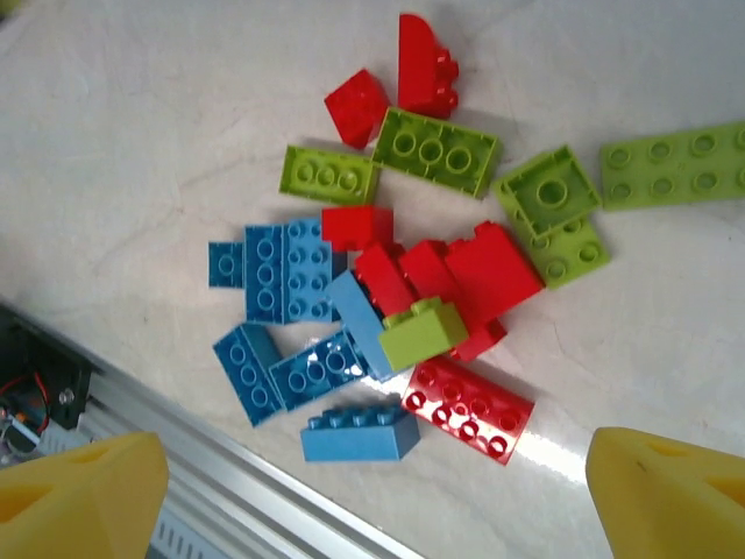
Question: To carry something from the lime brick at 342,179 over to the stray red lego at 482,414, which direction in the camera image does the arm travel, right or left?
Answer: right

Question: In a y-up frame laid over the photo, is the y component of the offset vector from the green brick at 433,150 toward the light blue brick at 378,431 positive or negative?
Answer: negative

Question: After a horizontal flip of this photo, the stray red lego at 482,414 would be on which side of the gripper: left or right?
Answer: left

